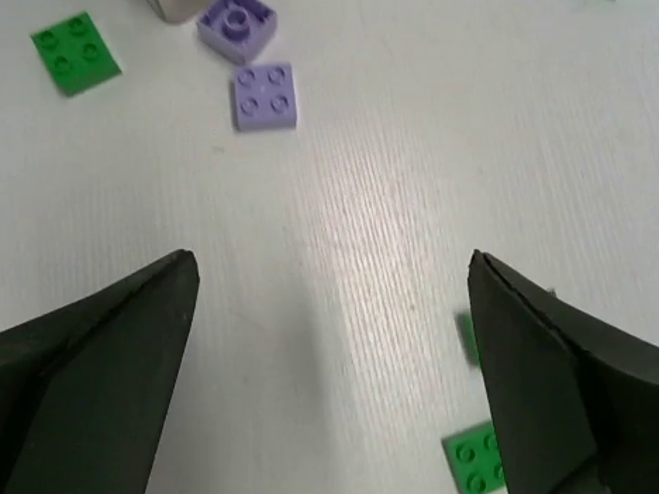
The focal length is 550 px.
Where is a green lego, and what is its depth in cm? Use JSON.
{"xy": [75, 54], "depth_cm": 28.7}
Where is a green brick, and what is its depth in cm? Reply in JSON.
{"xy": [472, 449], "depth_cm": 28.4}
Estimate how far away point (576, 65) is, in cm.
34.5
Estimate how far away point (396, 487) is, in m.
0.287
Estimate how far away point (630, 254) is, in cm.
32.7
